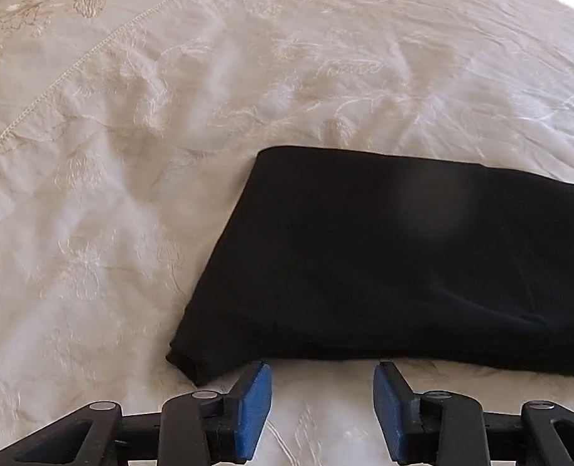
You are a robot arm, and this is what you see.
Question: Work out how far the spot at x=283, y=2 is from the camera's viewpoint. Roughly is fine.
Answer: 54 cm, roughly.

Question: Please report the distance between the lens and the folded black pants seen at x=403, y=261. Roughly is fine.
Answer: That's 31 cm.

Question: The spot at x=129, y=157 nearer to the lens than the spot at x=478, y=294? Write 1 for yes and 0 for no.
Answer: 0

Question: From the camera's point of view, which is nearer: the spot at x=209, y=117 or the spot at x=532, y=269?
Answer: Pretty sure it's the spot at x=532, y=269.

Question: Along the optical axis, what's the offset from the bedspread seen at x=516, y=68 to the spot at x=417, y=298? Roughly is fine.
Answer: Something like -17 cm.

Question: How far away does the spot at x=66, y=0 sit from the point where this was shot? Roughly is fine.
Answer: The camera is 46 cm from the spot at x=66, y=0.

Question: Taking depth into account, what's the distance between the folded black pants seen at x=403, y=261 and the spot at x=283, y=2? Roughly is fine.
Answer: Roughly 40 cm in a straight line.

